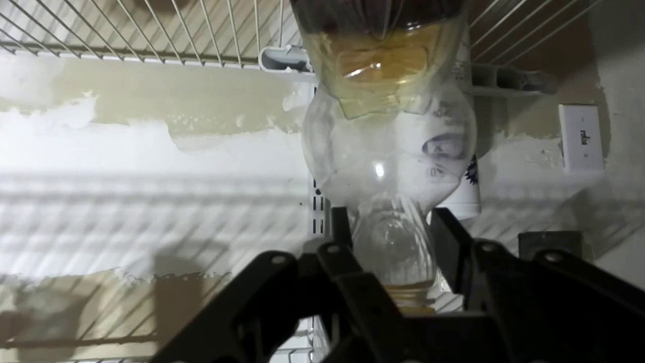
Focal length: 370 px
Question: Quick one: depth of the spot at column 461, row 196?
A: 654mm
B: 181mm
C: 1243mm
D: 344mm
Answer: D

Question: Quick one: depth of the spot at column 457, row 229?
A: 21mm
B: 142mm
C: 40mm
D: 75mm
Answer: B

Question: Quick one: depth of the spot at column 591, row 90?
A: 210mm
B: 618mm
C: 360mm
Answer: B

Question: Quick one: depth of the spot at column 491, row 257?
A: 254mm
B: 119mm
C: 26mm
D: 55mm
Answer: B

Question: Quick one: depth of the spot at column 48, row 92?
A: 491mm
B: 990mm
Answer: A

Question: Quick one: depth of the spot at column 625, row 208?
A: 971mm
B: 604mm
Answer: B

Question: Tell me the distance from the camera to the spot at column 359, row 253.
A: 339mm
B: 160mm
Answer: B

